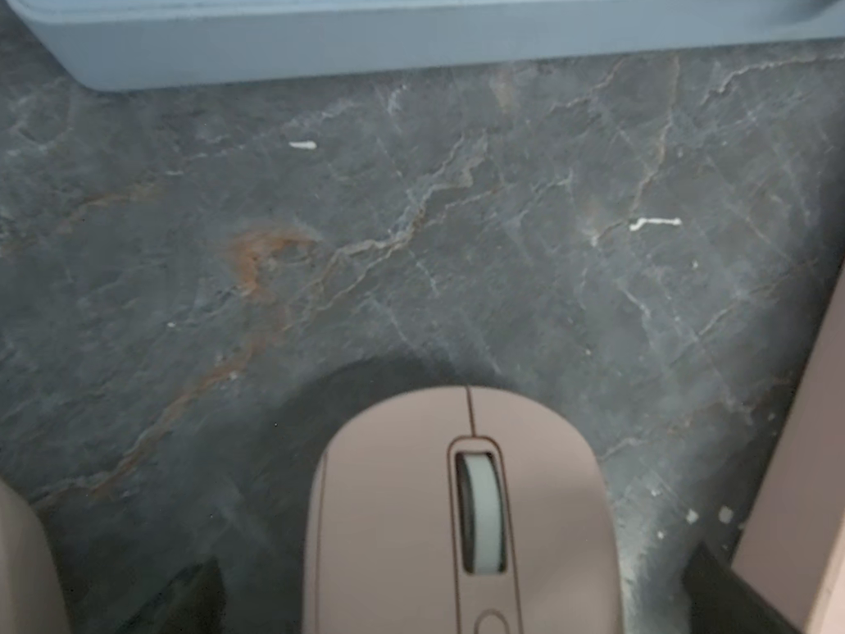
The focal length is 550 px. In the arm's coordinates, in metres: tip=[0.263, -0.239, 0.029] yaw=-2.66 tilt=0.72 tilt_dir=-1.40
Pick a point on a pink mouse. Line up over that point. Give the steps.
Pink mouse: at (461, 572)
Going straight down, the gripper lands at: (451, 587)
Gap right in the picture ≈ 0.000 m
Gap up in the picture ≈ 0.004 m
Picture right, in the arm's axes = (cos(yaw), sin(yaw)) = (cos(-2.66), sin(-2.66)) = (-0.886, -0.463)
Picture up, in the arm's axes = (-sin(yaw), cos(yaw)) = (0.463, -0.886)
Move = gap right * picture right + gap up * picture up = 0.000 * (-0.886, -0.463) + 0.004 * (0.463, -0.886) = (0.002, -0.004) m
Goal = tip + move = (0.263, -0.239) + (0.002, -0.004) = (0.265, -0.243) m
Length of the move = sqrt(0.002^2 + (-0.004)^2) = 0.004 m
Lined up already (within 0.02 m)? 0.004 < 0.02, so yes
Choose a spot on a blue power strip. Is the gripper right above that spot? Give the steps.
Blue power strip: at (437, 27)
Going straight down, the gripper lands at: (451, 587)
Gap right in the picture ≈ -0.003 m
Gap up in the picture ≈ 0.103 m
Picture right, in the arm's axes = (cos(yaw), sin(yaw)) = (cos(-2.66), sin(-2.66)) = (-0.886, -0.463)
Picture up, in the arm's axes = (-sin(yaw), cos(yaw)) = (0.463, -0.886)
Move = gap right * picture right + gap up * picture up = -0.003 * (-0.886, -0.463) + 0.103 * (0.463, -0.886) = (0.050, -0.090) m
Goal = tip + move = (0.263, -0.239) + (0.050, -0.090) = (0.313, -0.329) m
Length of the move = sqrt(0.050^2 + (-0.090)^2) = 0.103 m
Lined up (within 0.02 m)? 0.103 >= 0.02, so no
